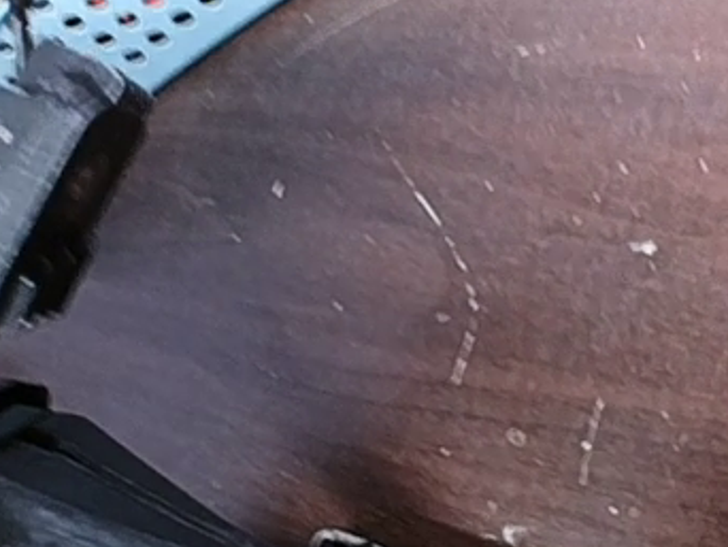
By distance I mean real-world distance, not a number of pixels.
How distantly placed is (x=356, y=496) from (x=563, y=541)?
56mm

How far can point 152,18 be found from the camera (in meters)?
0.261

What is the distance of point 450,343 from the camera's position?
0.570 feet

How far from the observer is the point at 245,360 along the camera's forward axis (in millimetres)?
215

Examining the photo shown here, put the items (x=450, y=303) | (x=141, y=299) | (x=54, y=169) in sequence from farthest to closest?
(x=141, y=299)
(x=450, y=303)
(x=54, y=169)

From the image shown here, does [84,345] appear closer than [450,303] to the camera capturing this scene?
No

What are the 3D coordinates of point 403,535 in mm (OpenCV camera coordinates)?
(9, 62, 164)

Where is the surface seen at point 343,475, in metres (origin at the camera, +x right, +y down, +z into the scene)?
(-0.006, 0.052, 0.180)

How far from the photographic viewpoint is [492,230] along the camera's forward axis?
0.177 meters

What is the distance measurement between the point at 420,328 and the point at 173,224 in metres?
0.121

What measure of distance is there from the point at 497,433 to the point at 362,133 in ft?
0.335

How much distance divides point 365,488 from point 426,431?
2.2cm

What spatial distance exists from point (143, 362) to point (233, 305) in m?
0.047

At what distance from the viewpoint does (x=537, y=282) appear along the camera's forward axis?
16.5 centimetres

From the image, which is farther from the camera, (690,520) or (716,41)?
(716,41)

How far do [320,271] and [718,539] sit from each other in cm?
12.9

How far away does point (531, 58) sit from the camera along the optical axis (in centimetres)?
18.7

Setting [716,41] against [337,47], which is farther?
[337,47]

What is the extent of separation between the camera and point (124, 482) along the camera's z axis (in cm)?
14.1

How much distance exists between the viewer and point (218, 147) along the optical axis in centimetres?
26.0

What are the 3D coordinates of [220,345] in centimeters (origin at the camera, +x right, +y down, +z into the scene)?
(-4.5, 2.2, 22.4)

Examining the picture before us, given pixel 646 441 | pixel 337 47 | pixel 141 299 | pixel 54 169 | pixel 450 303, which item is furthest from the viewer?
pixel 141 299

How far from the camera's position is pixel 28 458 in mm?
126
